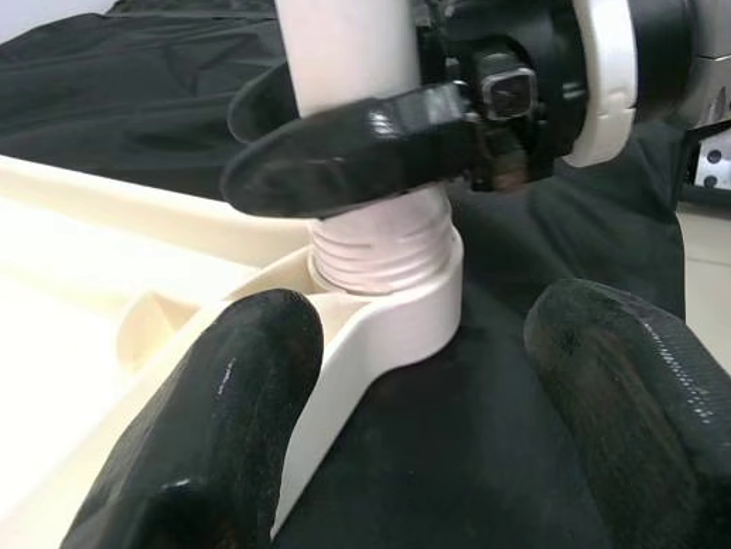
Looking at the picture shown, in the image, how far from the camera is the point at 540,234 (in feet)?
0.835

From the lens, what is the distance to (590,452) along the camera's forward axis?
79 mm

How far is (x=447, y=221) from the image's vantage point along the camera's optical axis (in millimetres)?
200

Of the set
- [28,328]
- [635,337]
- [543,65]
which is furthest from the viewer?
[28,328]

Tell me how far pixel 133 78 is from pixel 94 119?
0.059 m

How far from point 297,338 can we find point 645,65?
131mm

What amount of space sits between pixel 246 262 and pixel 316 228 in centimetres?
5.8

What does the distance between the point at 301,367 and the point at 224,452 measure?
0.104ft

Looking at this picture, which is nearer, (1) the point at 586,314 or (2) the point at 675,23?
(1) the point at 586,314

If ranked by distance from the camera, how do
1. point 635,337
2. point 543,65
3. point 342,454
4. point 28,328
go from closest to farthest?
point 635,337 → point 543,65 → point 342,454 → point 28,328

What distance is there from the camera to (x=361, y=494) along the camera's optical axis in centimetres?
17.8

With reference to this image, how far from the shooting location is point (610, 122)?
0.159 m

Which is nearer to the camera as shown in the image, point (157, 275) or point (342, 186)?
point (342, 186)

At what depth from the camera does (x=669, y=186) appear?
272mm

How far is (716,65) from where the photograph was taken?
16.1 cm

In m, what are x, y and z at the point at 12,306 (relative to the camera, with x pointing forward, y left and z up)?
(0.252, 0.154, -0.014)

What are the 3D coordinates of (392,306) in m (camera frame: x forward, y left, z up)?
(0.200, -0.009, -0.011)

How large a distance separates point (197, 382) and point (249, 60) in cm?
39.7

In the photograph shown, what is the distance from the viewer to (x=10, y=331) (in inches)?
9.37

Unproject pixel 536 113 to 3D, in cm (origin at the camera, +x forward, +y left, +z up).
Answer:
(15.7, -4.7, 4.4)

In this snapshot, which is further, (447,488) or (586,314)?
(447,488)

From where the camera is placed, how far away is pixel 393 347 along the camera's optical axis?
0.681 feet

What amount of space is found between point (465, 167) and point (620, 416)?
0.105 metres
